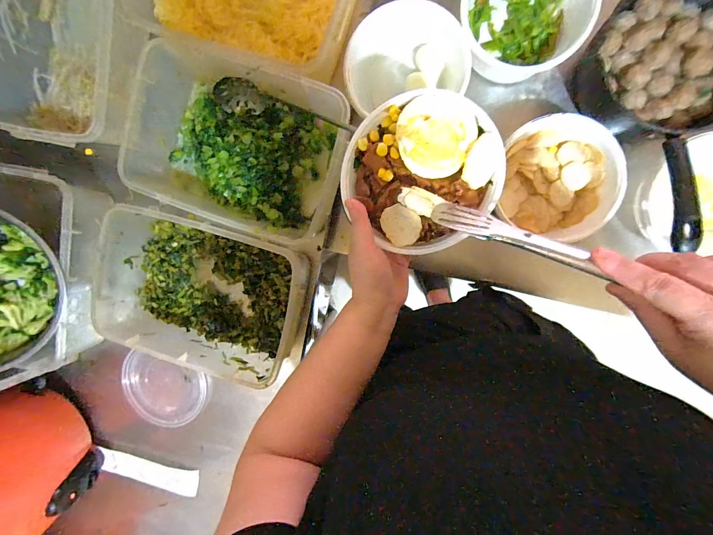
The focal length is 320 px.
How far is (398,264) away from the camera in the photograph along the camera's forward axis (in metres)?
0.39

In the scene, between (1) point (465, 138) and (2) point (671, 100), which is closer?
(1) point (465, 138)

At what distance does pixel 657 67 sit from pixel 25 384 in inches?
43.31

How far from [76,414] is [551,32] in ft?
3.49

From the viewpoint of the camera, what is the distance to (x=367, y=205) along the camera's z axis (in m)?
0.34

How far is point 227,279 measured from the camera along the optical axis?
55.4 centimetres

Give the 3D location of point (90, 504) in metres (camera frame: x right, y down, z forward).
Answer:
(-0.517, 0.460, 0.618)

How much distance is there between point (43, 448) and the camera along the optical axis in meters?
0.56

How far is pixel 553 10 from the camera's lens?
47.8 centimetres

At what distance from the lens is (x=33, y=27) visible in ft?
1.70

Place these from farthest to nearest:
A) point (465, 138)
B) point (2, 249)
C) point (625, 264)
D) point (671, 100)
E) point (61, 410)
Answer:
point (61, 410)
point (2, 249)
point (671, 100)
point (465, 138)
point (625, 264)

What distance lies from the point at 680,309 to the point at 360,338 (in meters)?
0.25

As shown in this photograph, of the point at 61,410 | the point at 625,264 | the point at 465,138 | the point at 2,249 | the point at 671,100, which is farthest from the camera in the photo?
the point at 61,410

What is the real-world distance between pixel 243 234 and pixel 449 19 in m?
0.42

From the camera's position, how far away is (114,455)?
640 mm

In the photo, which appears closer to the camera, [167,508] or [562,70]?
[562,70]

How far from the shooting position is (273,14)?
464mm

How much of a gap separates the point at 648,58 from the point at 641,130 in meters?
0.10

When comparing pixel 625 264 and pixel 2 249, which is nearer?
pixel 625 264

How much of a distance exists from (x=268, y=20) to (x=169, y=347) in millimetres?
515

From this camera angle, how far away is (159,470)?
0.67m

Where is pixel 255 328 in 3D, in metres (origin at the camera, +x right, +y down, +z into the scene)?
(-0.174, 0.104, 0.545)

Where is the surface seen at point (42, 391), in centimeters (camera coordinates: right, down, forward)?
(-57.3, 22.6, 57.9)
